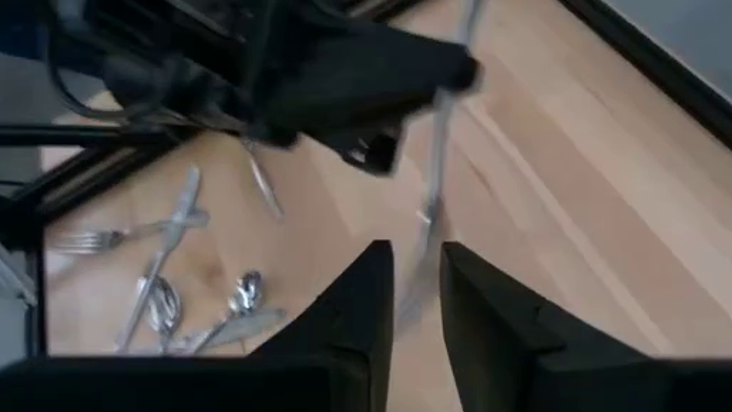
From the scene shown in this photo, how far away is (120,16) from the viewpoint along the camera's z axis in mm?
154

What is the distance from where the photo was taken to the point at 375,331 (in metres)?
0.07

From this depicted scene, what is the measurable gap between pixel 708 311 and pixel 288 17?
0.38m

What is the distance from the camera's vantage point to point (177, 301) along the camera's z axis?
512 millimetres

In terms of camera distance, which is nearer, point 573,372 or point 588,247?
point 573,372

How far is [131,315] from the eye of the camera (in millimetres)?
524

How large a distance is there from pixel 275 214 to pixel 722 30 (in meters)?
1.51

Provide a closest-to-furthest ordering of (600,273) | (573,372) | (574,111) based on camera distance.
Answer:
(573,372) < (600,273) < (574,111)

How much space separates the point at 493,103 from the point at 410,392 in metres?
0.30

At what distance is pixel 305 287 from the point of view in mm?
471

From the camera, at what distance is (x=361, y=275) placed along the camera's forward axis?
0.09 metres

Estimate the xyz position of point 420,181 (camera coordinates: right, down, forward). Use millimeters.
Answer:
(57, -25, 478)

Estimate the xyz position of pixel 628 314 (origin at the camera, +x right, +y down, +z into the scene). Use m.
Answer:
(0.211, 0.087, 0.370)

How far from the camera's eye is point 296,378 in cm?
3.5

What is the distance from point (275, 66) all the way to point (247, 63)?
11 mm

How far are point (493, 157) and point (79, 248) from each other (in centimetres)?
52.0

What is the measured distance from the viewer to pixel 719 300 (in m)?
0.35

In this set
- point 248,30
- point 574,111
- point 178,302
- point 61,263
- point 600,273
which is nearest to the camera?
point 248,30

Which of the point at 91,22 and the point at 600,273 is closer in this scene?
the point at 91,22

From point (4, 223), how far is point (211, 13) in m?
0.59

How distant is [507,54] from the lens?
50.7cm

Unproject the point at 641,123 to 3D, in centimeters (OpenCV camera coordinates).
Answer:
(26.0, -7.8, 42.7)
